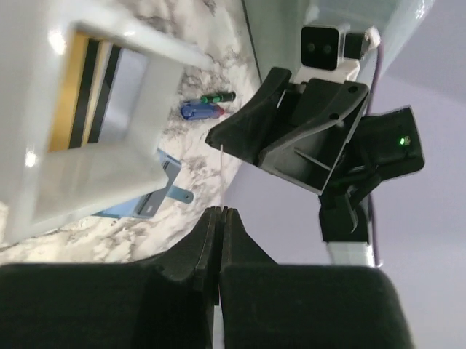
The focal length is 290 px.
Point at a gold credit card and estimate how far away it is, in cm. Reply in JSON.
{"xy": [92, 57], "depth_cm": 20.5}
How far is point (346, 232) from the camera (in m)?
0.336
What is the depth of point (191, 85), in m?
0.384
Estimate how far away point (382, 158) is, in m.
0.309
